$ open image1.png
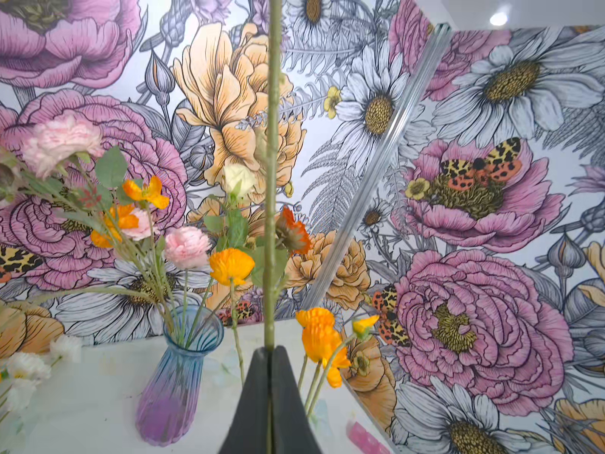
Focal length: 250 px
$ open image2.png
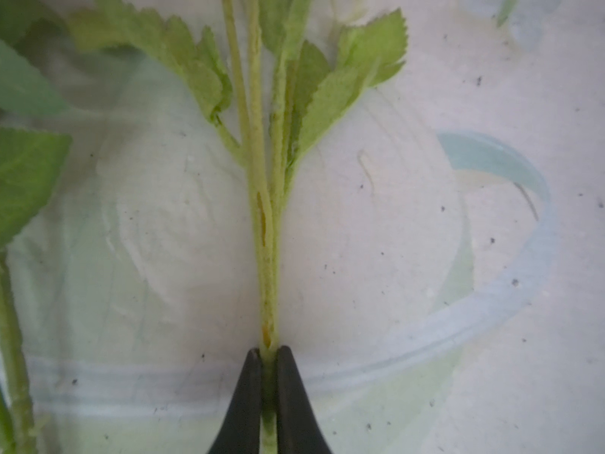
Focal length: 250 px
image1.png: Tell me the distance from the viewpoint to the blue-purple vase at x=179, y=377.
around 16.2 inches
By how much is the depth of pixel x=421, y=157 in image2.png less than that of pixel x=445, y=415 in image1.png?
22.1 inches
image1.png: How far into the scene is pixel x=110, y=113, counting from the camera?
around 15.0 inches
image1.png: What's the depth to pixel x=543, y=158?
around 23.3 inches
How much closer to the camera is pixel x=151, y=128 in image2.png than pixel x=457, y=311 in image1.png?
23.0 inches
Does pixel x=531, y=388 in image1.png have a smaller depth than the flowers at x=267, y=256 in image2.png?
no
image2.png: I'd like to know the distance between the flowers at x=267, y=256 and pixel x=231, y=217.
around 0.8 inches
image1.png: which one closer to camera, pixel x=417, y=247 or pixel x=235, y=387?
pixel x=235, y=387
